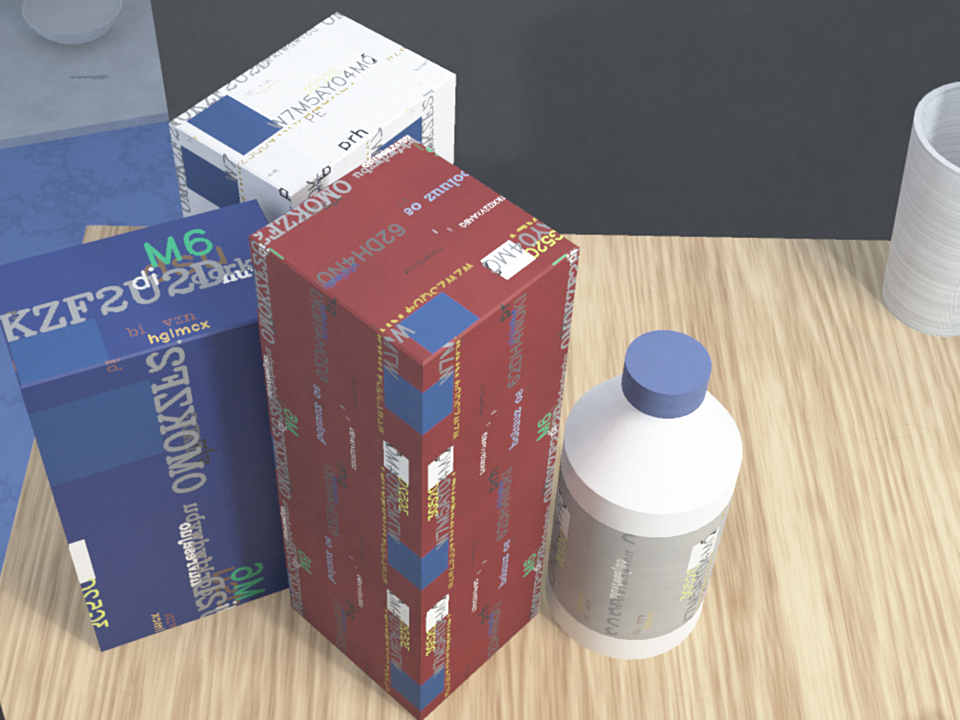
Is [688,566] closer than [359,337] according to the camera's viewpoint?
No

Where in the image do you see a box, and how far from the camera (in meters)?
[414,413], 0.435 meters

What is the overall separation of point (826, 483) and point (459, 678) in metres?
0.19

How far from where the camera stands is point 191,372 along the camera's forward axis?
0.49 meters

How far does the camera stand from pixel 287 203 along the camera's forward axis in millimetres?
523

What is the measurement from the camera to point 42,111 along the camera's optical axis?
206.9 centimetres

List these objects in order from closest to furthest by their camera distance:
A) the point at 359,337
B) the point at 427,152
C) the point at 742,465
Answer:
the point at 359,337
the point at 427,152
the point at 742,465

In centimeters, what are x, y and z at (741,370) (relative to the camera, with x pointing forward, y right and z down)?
(70.1, 12.4, 0.5)

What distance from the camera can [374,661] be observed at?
571mm

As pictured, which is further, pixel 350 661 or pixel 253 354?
pixel 350 661

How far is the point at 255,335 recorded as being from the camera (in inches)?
19.45

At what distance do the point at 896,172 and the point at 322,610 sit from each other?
65.9 centimetres

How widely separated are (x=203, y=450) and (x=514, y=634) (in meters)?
0.16

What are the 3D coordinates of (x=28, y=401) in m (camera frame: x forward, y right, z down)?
(0.472, -0.145, 0.013)

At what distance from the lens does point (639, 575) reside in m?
0.55

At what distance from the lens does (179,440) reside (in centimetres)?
51.6

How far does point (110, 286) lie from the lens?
497 mm

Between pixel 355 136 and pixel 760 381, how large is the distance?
0.25m
